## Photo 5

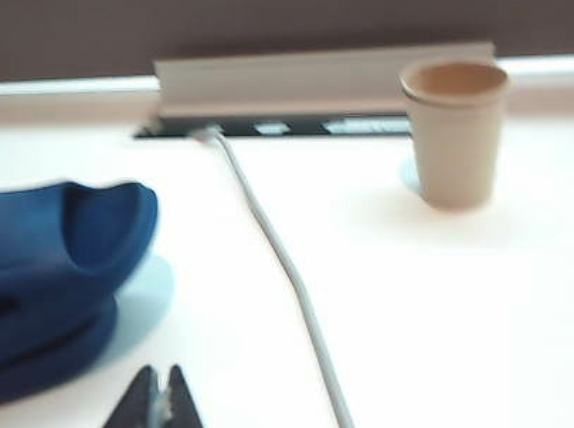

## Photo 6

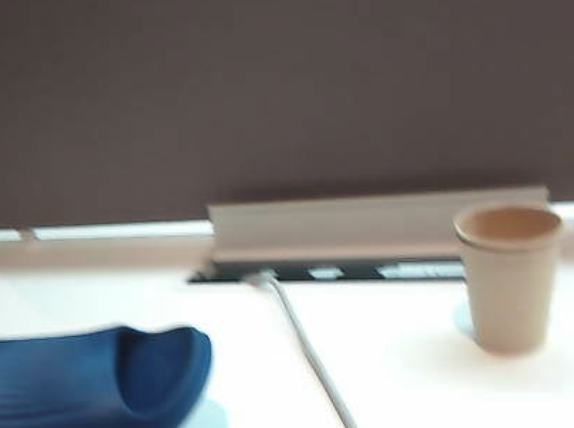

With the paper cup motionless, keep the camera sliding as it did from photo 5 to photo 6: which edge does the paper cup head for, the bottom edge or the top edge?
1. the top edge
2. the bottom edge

2. the bottom edge

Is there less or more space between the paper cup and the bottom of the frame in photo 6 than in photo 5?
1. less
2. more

1. less

